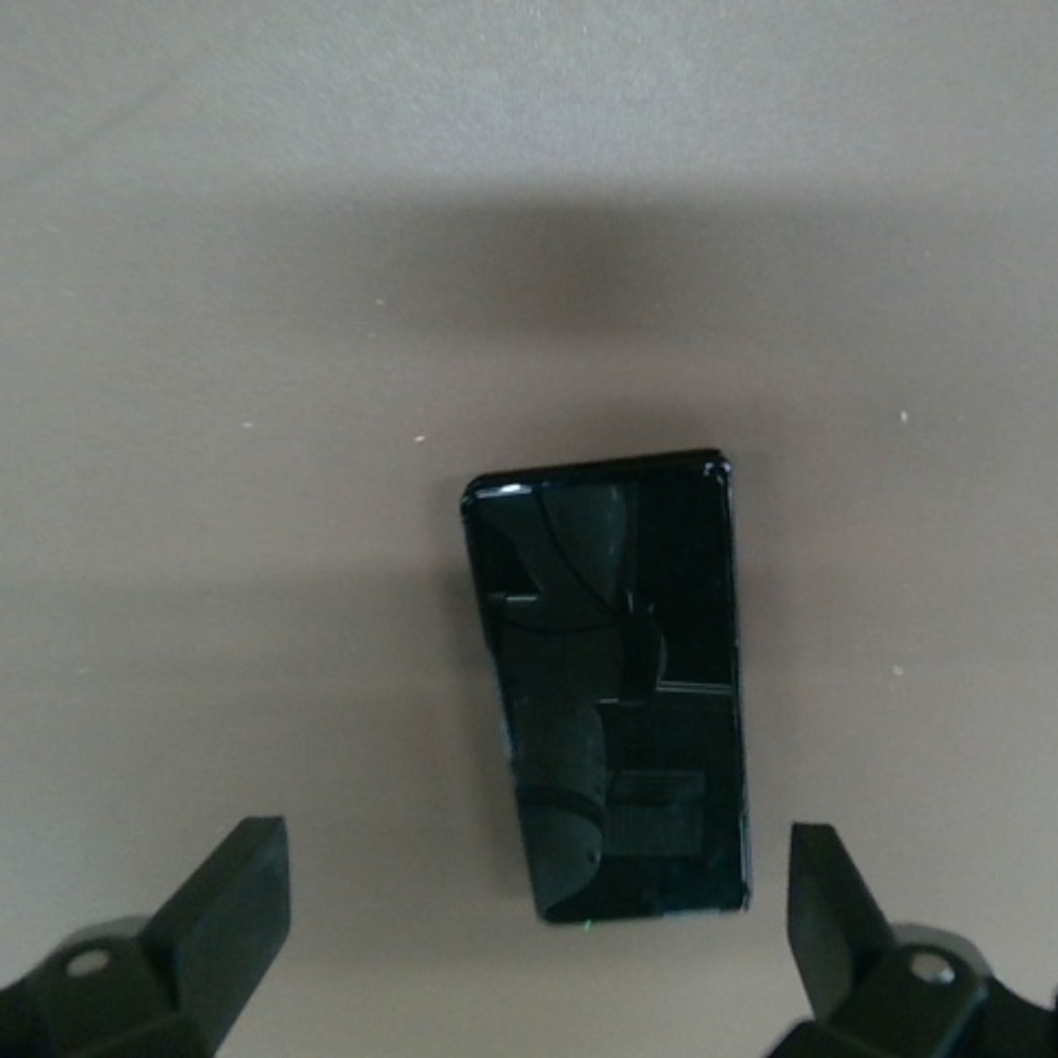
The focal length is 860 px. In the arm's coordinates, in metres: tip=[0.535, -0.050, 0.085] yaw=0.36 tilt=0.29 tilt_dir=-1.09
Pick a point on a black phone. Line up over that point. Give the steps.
Black phone: pixel (600, 560)
Spot straight below the gripper: (549, 638)
Gap right in the image ≈ 0.015 m
Gap up in the image ≈ 0.023 m
Image right, in the arm's axes = (cos(yaw), sin(yaw)) = (cos(0.36), sin(0.36)) = (0.936, 0.352)
Image up, in the arm's axes = (-sin(yaw), cos(yaw)) = (-0.352, 0.936)
Move = gap right × image right + gap up × image up = 0.015 × (0.936, 0.352) + 0.023 × (-0.352, 0.936) = (0.006, 0.027) m
Target = tip + move = (0.535, -0.050) + (0.006, 0.027) = (0.541, -0.023) m
Length of the move = √(0.006² + 0.027²) = 0.028 m
Lined up before moving (within 0.02 m)? 0.028 ≥ 0.02, so no
